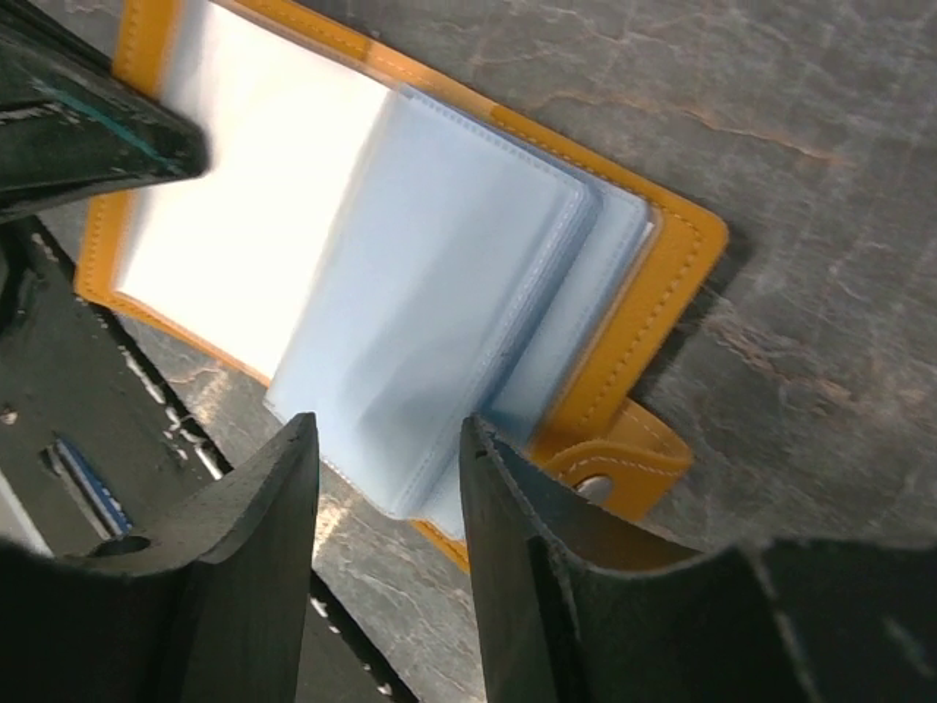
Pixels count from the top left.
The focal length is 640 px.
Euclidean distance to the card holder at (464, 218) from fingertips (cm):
5
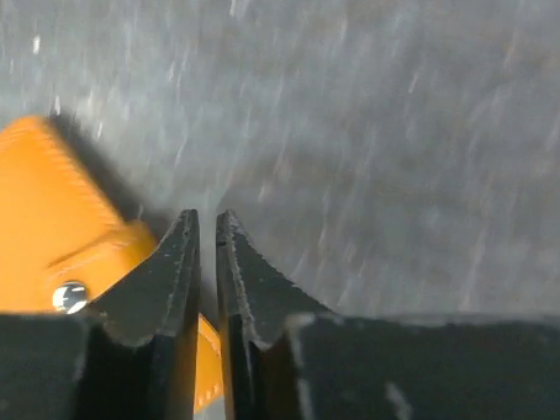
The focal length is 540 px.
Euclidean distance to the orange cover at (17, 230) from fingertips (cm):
6
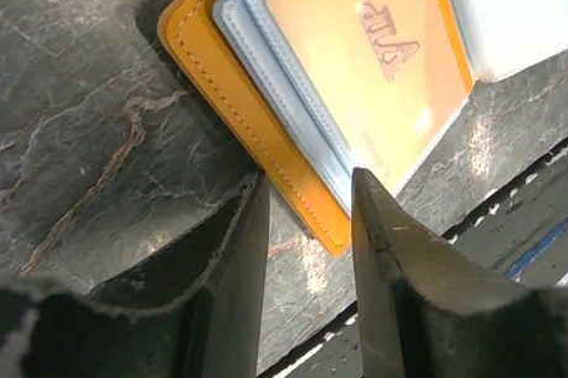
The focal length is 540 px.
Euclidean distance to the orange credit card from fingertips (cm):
5
